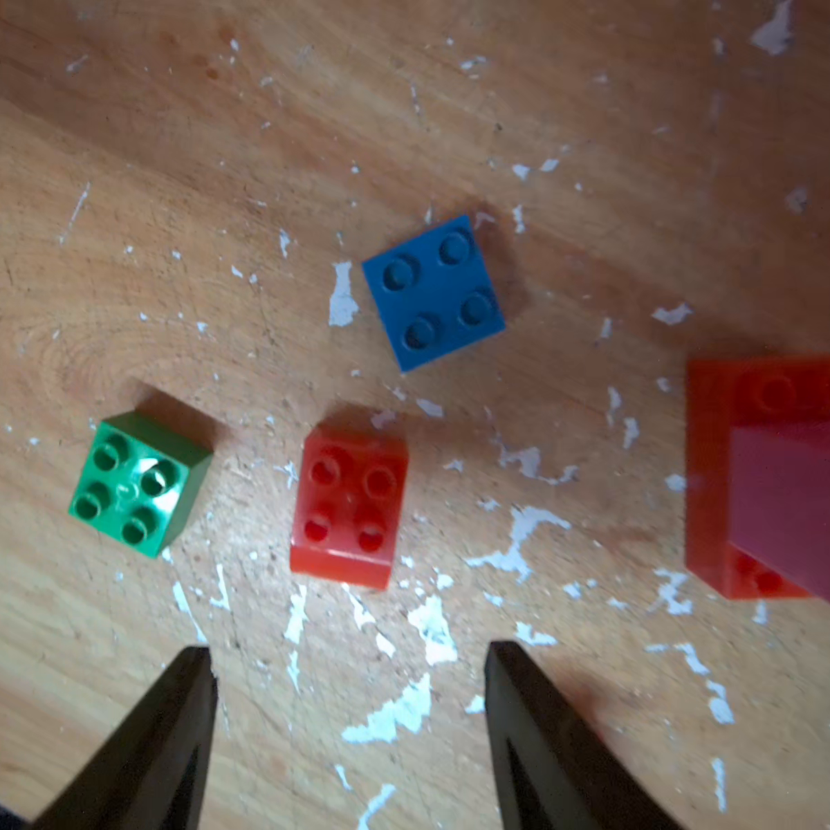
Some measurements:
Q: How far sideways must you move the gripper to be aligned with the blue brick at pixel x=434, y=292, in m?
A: right 0.023 m
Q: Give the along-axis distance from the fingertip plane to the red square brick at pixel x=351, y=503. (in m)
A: around 0.050 m
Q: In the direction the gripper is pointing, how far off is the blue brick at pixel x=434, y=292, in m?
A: around 0.068 m
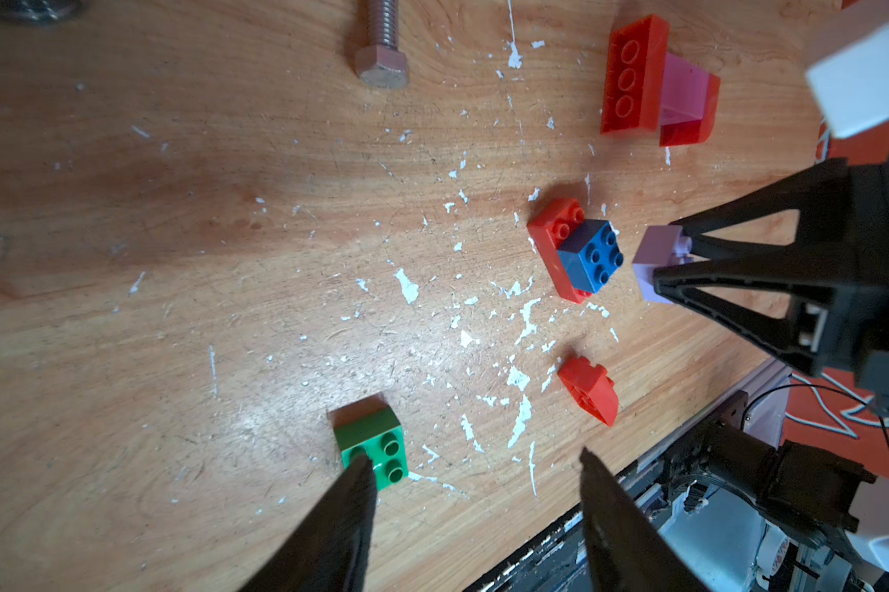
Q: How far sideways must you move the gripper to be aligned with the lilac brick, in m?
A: right 0.109 m
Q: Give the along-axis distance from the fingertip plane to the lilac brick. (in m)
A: around 0.121 m
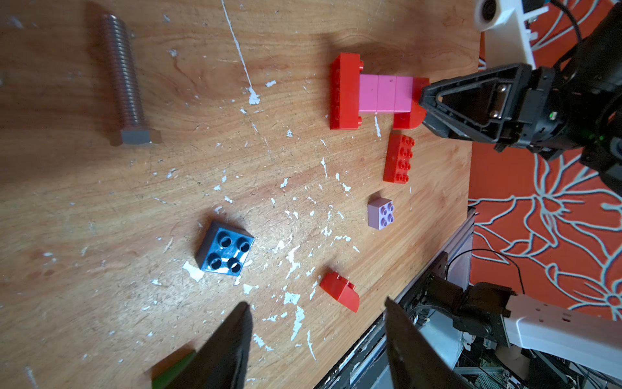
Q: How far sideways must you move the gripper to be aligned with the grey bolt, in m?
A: left 0.106 m
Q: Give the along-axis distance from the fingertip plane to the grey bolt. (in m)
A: around 0.073 m
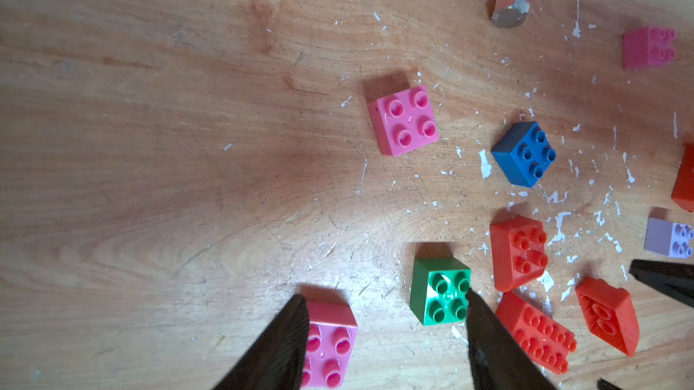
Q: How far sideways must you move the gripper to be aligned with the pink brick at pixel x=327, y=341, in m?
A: left 0.028 m
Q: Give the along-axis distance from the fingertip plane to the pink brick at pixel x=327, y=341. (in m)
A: around 0.021 m
